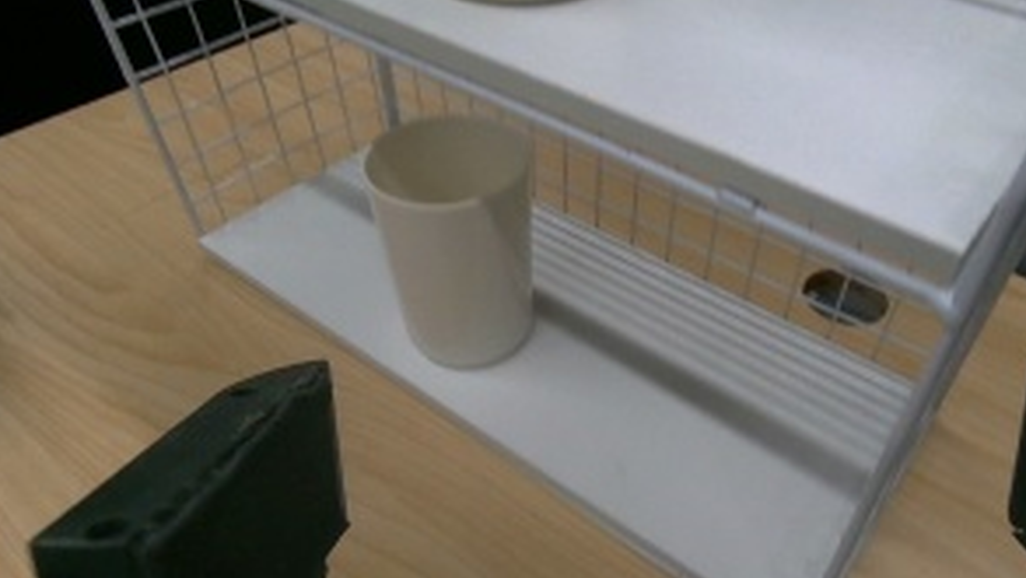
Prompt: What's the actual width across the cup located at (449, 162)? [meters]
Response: Around 0.061 m

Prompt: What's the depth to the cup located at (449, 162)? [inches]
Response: Around 14.1 in

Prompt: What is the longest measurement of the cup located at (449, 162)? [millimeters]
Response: Around 117 mm

